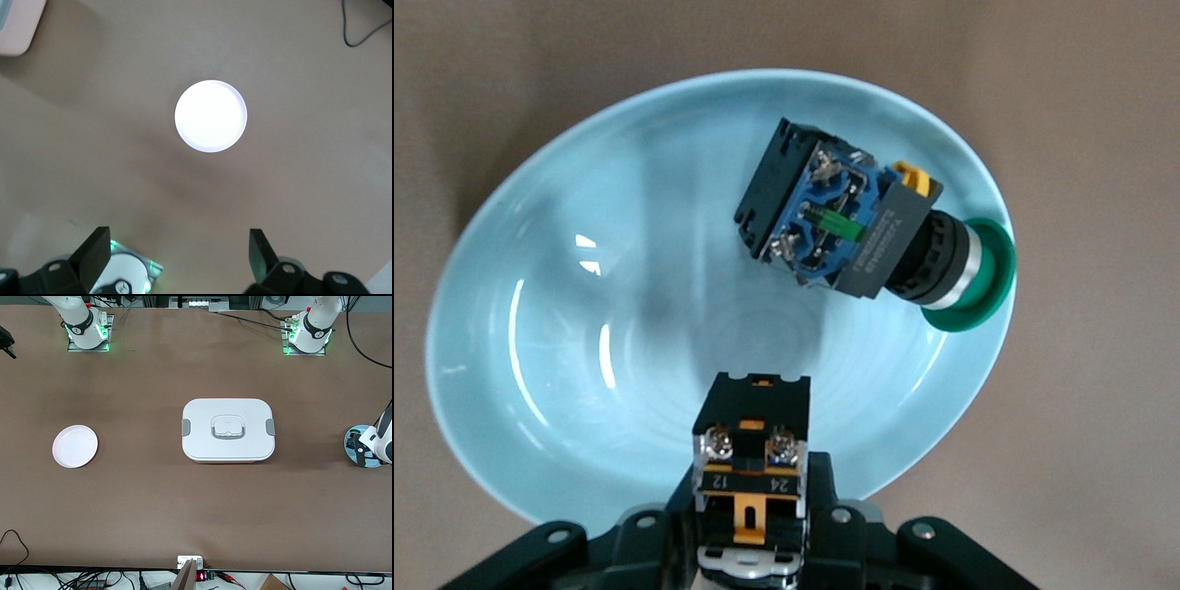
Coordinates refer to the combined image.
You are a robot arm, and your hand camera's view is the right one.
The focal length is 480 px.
est. distance the orange switch at <754, 461> to the surface at <921, 84> ... 11.7 centimeters
the orange switch at <754, 461> depth ... 12.3 centimeters
depth at the green switch at <867, 234> ... 12.1 centimeters
the surface at <764, 414> depth estimate ... 13.2 centimeters
the surface at <880, 181> range from camera ... 11.9 centimeters
real distance the green switch at <867, 234> to the surface at <1124, 251> ... 15.0 centimeters
the surface at <921, 84> distance to camera ... 13.9 centimeters
the surface at <431, 59> z distance from camera ... 10.4 centimeters
